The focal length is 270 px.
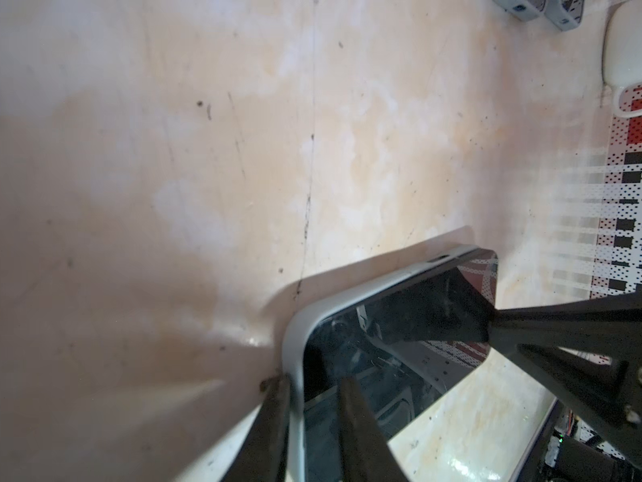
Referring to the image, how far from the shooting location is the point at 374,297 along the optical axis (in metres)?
0.110

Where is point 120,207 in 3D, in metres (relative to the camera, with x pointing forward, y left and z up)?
(0.065, 0.049, 0.008)

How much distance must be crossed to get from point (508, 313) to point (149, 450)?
0.192 meters

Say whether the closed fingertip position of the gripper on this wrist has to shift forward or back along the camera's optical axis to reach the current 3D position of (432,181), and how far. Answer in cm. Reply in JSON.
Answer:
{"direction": "forward", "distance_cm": 5.1}

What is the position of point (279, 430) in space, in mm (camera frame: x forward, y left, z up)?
(69, 11, -45)

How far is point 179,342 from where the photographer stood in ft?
0.257

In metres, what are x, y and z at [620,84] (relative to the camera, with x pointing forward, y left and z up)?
(0.362, -0.392, 0.192)

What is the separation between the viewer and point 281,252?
0.095 meters

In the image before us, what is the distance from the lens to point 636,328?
5.16 inches

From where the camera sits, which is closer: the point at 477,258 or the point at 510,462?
the point at 477,258

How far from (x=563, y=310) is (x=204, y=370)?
0.622 ft

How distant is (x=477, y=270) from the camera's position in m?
0.158

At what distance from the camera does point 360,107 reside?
4.25 inches

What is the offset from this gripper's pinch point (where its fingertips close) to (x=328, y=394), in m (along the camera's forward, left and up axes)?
(0.005, -0.005, -0.002)

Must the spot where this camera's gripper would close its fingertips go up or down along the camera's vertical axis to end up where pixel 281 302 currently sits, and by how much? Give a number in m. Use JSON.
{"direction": "up", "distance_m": 0.029}

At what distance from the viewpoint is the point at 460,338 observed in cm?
15.6

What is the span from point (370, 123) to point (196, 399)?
11.3cm

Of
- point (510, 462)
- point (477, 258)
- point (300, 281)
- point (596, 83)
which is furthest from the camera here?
point (596, 83)

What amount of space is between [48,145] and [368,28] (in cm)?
10.8

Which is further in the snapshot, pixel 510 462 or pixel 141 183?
pixel 510 462

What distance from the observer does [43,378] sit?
61 mm

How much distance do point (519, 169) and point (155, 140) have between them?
0.828 ft

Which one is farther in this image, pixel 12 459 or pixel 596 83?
pixel 596 83

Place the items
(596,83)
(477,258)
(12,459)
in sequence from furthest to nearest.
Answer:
1. (596,83)
2. (477,258)
3. (12,459)

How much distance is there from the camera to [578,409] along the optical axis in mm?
148

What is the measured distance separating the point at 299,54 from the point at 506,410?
1.136 feet

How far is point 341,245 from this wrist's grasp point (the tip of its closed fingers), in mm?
53
